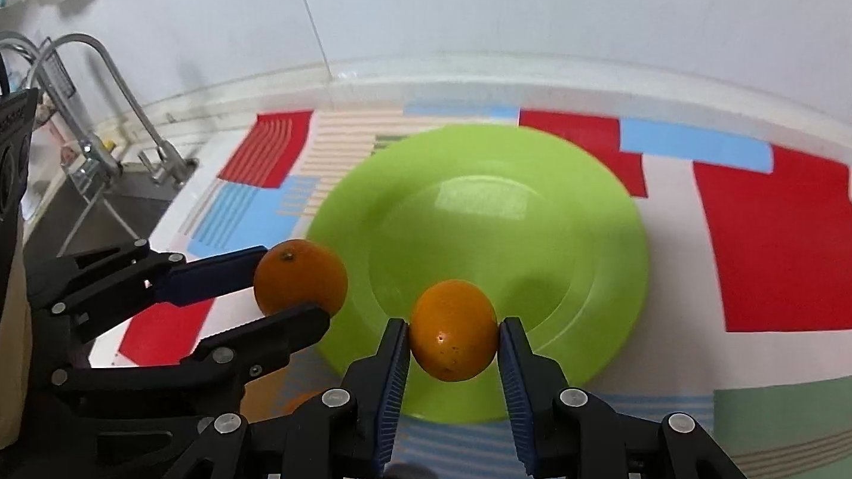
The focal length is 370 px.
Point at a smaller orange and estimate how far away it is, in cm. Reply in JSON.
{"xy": [297, 272], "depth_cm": 13.7}
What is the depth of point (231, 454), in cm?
5.2
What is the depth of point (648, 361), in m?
0.176
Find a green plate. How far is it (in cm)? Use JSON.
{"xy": [508, 210], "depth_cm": 24.7}
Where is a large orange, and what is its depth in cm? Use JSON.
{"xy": [452, 329], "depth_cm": 10.7}
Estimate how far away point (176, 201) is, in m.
0.329
